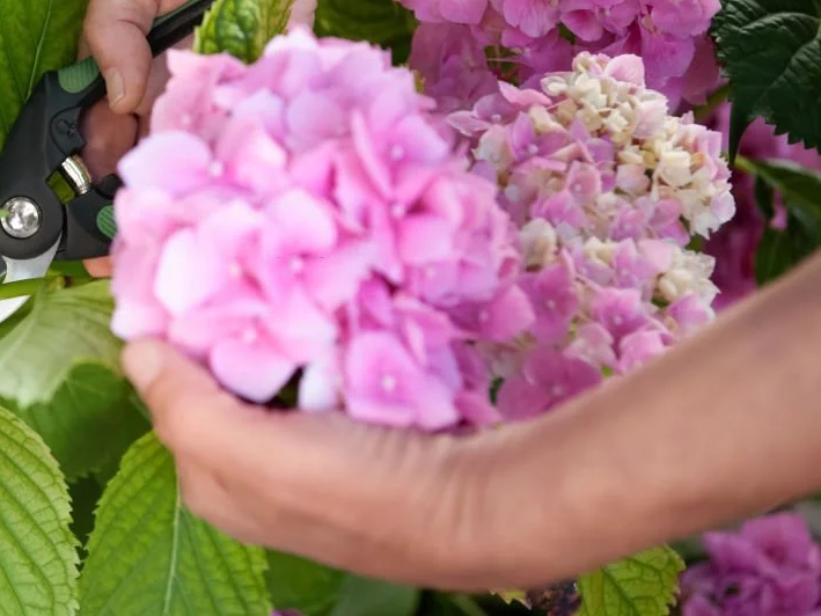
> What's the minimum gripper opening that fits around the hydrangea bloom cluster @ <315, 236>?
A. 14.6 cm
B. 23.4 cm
A. 14.6 cm
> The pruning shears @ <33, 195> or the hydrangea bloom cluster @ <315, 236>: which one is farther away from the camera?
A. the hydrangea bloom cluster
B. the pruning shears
B. the pruning shears
